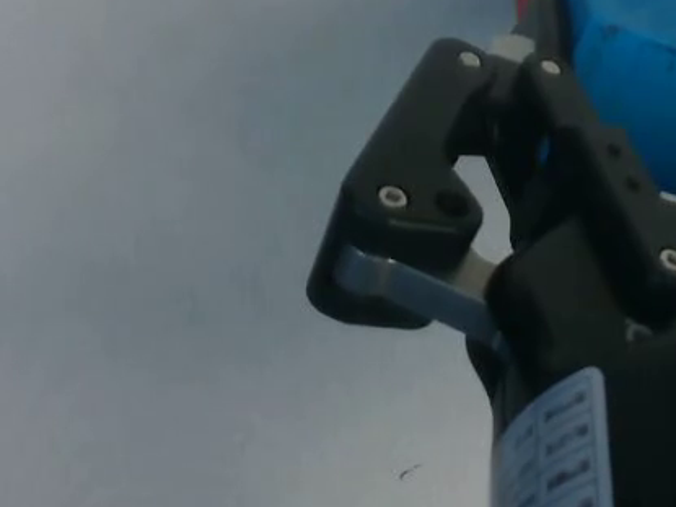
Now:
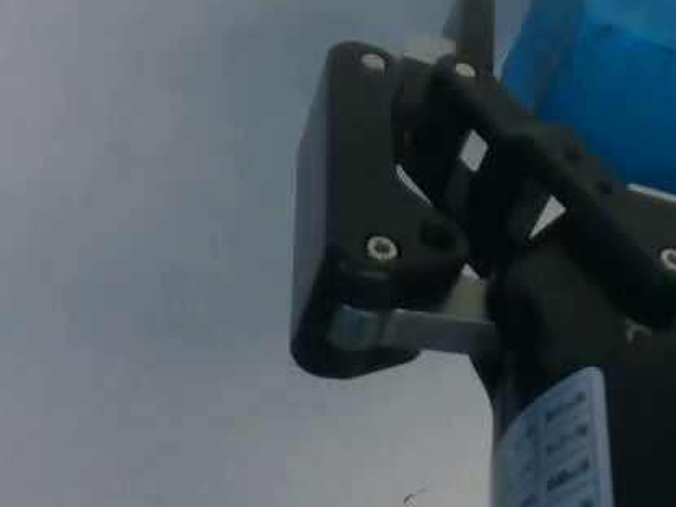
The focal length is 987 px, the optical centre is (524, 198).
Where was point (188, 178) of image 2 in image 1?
[189, 152]
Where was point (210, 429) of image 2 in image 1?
[212, 407]
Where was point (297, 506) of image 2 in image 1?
[297, 485]
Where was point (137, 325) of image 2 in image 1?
[141, 301]
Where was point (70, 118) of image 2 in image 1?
[76, 93]
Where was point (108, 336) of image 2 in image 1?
[112, 313]
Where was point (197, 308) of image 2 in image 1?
[199, 284]
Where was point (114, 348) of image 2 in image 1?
[118, 325]
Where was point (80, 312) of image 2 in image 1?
[85, 288]
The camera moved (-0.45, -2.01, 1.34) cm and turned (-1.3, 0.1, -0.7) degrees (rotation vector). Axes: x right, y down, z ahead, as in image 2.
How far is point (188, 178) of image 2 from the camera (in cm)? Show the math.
Same point in image 1: (189, 152)
Lens distortion: small
With the camera's turn undone = (189, 152) rotated by (1.3, -0.1, 0.7) degrees = (187, 125)
Parallax in y = 125 - 178 = -53 px
Pixels from centre = 125 - 198 = -73 px
Depth = (focal length * move down - pixels from centre * move ahead) / parallax = (987 * (-2.01) - (-73) * 1.34) / (-53) = (-1983.87 - (-97.82)) / (-53) = -1886.05 / (-53) = 35.6 cm
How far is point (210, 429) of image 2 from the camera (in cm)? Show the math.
Same point in image 1: (212, 407)
Lens distortion: small
With the camera's turn undone = (212, 407) rotated by (1.3, -0.1, 0.7) degrees = (209, 380)
Parallax in y = 380 - 429 = -49 px
Pixels from centre = 380 - 198 = 182 px
Depth = (focal length * move down - pixels from centre * move ahead) / parallax = (987 * (-2.01) - 182 * 1.34) / (-49) = (-1983.87 - 243.88) / (-49) = -2227.75 / (-49) = 45.5 cm
